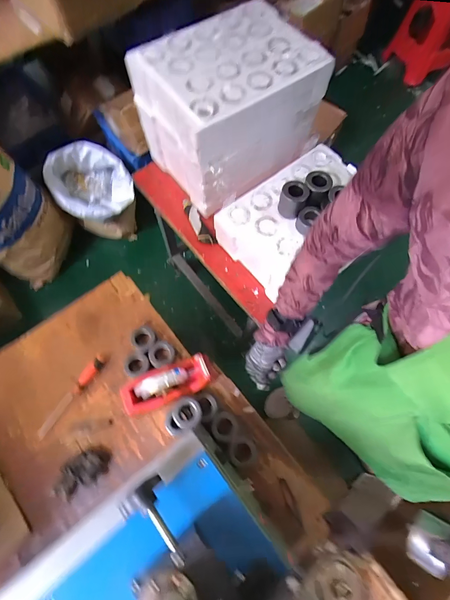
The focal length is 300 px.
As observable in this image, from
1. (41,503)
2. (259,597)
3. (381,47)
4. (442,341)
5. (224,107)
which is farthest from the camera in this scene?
(381,47)

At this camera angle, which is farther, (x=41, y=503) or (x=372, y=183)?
(x=41, y=503)

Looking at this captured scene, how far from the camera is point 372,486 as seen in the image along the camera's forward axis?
1.076m

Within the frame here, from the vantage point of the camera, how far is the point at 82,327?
2.523 ft

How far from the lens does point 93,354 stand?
30.66 inches

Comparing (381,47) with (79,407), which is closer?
(79,407)

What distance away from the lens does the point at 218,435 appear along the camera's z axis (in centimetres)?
65.3

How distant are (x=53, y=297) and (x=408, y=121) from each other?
1.616 metres

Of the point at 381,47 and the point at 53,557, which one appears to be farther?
the point at 381,47

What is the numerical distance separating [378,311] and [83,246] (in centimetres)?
138.6

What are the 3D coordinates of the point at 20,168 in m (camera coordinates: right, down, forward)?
(-0.780, -0.502, 1.136)

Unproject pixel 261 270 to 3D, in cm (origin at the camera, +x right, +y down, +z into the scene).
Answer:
(9.2, -7.5, 75.3)

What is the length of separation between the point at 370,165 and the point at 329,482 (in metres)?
1.256

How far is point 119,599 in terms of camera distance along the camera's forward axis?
44.0 centimetres

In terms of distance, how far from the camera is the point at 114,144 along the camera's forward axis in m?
1.285

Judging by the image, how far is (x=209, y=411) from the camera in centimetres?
66.5

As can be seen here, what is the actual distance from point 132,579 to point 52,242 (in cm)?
136.1

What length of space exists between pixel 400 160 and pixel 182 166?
1.979 feet

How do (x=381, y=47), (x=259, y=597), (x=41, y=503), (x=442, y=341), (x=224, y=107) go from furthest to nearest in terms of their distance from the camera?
(x=381, y=47) > (x=41, y=503) > (x=224, y=107) > (x=259, y=597) > (x=442, y=341)

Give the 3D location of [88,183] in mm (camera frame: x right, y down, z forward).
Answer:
(-633, -542, 1388)

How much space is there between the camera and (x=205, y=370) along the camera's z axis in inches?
25.02

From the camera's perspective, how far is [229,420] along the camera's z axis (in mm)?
670

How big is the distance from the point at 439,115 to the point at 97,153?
1.368 m
